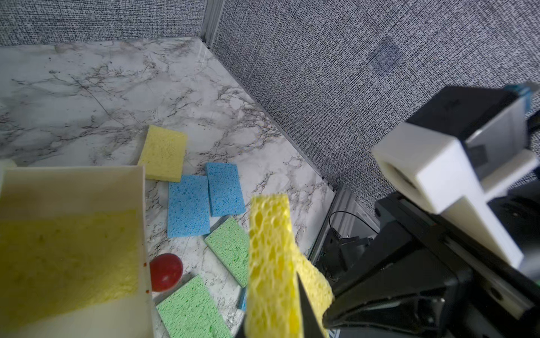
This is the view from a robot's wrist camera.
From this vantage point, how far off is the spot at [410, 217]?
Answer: 12.3 centimeters.
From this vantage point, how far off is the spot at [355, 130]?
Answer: 61.6 centimeters.
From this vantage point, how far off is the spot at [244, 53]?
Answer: 65.7 centimeters.
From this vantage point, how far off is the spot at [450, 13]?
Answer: 39.6 centimeters.
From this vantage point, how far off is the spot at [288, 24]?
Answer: 54.9 centimeters.
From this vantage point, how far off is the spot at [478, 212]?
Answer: 7.9 centimeters.
